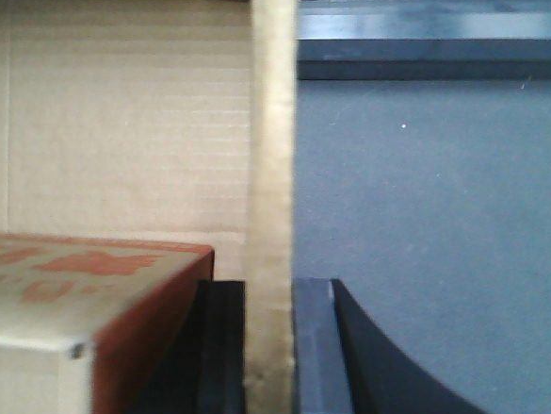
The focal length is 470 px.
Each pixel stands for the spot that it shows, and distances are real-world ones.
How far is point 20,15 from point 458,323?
46.9cm

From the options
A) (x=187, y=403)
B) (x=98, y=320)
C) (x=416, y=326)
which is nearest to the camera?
(x=187, y=403)

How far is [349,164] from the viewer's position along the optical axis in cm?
59.8

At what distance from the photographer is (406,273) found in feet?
1.743

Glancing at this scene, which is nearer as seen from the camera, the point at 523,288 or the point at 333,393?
the point at 333,393

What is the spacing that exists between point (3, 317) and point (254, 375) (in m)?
0.078

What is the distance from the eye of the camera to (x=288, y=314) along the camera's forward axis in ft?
0.261

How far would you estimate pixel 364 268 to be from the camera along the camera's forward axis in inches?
21.26

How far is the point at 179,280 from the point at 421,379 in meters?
0.107

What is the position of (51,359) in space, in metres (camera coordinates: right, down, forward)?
(-0.051, 0.035, 0.108)

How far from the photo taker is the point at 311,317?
0.093m

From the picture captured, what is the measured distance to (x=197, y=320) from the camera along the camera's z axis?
0.096m

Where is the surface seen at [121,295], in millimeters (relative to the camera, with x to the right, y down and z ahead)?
(-43, 25, 133)

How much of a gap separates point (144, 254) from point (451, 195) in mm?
468

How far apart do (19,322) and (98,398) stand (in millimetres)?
28

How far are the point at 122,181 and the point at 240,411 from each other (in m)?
0.205

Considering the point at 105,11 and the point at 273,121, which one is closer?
the point at 273,121

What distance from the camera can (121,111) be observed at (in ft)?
0.846

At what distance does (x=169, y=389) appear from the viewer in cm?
7.5

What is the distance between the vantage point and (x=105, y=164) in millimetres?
257

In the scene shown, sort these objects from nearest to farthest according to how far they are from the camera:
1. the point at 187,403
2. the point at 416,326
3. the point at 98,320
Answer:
the point at 187,403, the point at 98,320, the point at 416,326

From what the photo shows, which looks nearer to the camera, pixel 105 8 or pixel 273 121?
pixel 273 121

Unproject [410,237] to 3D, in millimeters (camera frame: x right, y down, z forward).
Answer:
(158, 35, 553)
